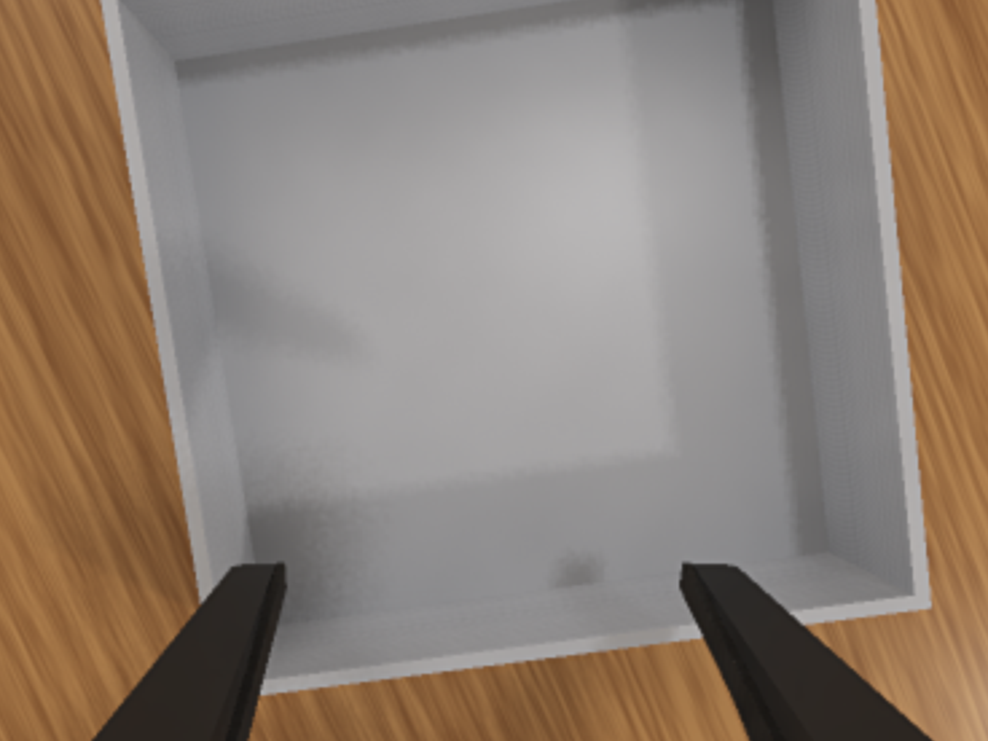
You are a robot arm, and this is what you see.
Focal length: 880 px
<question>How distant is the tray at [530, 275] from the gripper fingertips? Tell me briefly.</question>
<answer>0.078 m in a straight line.</answer>
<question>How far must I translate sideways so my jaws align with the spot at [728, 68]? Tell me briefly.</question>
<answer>Approximately 0.056 m right.</answer>
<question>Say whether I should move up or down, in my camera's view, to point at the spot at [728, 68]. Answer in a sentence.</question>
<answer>It has to go up to point at the spot at [728, 68].</answer>
